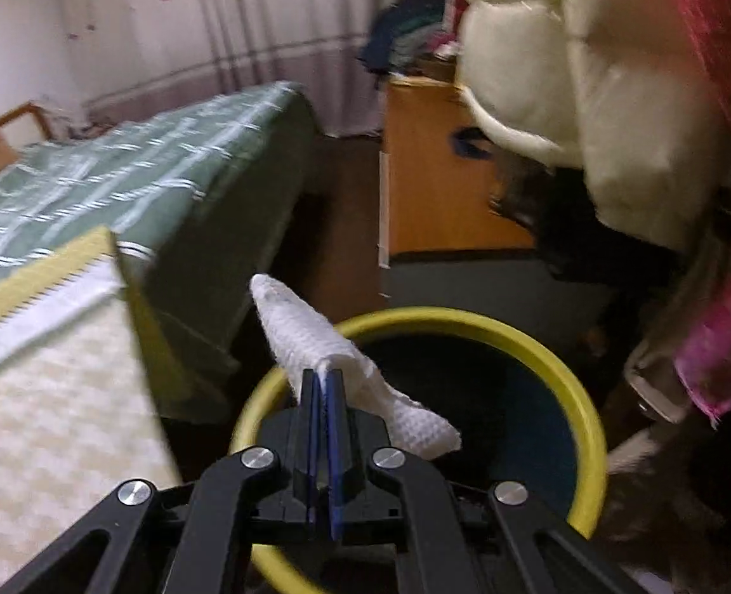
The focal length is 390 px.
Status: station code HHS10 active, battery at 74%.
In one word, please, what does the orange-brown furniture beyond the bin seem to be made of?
Wood
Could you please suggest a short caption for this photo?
Gripper above a bedroom bin
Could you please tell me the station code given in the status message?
HHS10
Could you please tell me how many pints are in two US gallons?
There are 16 US pints in two US gallons.
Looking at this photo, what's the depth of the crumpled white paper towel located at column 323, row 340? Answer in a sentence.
Relative to the camera, the crumpled white paper towel located at column 323, row 340 sits at a depth of 5.3 inches.
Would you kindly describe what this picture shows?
A black gripper holds a crumpled white tissue over a round bin with a yellow rim, in a bedroom with a green-covered bed and a wooden piece of furniture.
